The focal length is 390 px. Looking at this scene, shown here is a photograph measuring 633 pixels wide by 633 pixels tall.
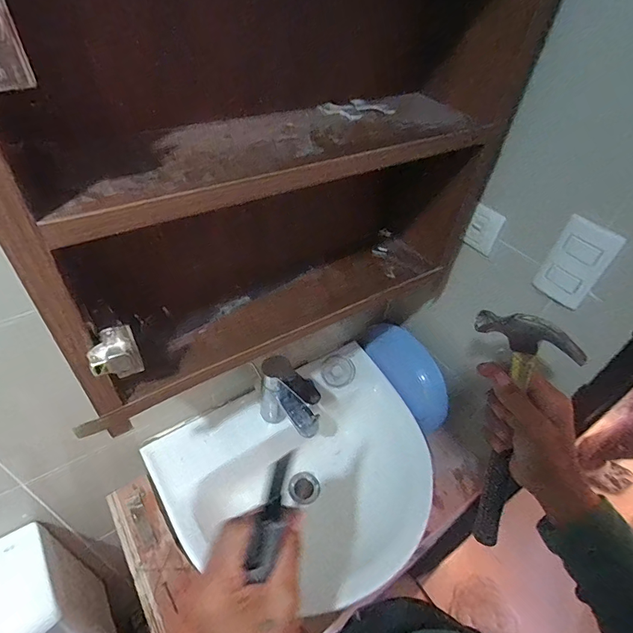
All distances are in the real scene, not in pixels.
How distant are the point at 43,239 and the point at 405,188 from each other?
1.619 feet

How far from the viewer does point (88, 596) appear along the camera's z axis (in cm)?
84.1

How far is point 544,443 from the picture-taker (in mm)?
387

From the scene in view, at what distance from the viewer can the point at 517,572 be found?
46.55 inches

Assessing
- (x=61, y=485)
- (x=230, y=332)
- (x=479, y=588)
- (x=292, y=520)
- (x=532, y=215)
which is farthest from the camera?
(x=479, y=588)

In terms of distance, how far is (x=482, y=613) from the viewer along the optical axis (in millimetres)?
1132

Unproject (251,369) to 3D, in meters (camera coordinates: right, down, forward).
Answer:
(-0.120, 0.098, 0.726)

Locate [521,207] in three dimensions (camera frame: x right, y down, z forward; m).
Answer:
(0.359, -0.190, 0.691)

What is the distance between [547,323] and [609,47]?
0.771 ft

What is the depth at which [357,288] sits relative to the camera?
1.900 ft

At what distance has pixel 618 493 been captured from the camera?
1340 millimetres

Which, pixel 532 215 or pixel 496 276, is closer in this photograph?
pixel 496 276

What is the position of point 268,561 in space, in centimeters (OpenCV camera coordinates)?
(-4.0, 20.1, 32.4)

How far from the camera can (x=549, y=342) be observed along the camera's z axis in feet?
1.265

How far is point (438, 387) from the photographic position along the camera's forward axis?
74.9 centimetres

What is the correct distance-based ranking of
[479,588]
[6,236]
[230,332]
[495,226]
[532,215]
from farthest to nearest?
[479,588] → [532,215] → [495,226] → [230,332] → [6,236]

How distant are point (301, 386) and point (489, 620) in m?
1.037

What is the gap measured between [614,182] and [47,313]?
0.602 metres

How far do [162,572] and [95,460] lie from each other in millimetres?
300

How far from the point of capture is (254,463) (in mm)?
789

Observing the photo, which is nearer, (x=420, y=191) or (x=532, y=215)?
(x=420, y=191)

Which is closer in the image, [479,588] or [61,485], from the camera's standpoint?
[61,485]

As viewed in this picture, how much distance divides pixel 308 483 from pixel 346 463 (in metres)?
0.087
